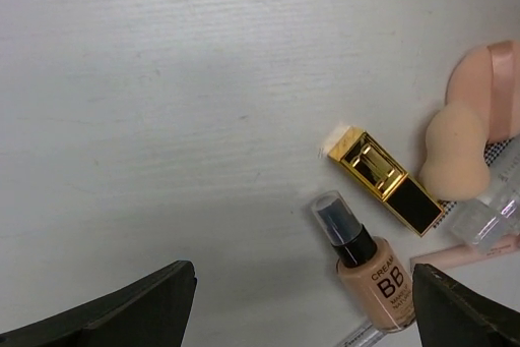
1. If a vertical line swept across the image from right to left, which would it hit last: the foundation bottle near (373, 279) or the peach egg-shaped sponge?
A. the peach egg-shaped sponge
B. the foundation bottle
B.
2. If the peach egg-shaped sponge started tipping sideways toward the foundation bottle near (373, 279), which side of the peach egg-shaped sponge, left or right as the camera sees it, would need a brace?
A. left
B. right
A.
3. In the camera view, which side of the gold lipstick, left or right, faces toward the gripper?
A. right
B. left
B.
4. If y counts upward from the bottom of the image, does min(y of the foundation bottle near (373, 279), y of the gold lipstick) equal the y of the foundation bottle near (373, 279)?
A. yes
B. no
A.
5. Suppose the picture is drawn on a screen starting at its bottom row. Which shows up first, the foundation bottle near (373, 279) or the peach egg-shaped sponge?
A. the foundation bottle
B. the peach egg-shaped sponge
A.
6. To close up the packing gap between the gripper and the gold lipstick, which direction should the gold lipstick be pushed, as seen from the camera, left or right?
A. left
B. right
A.
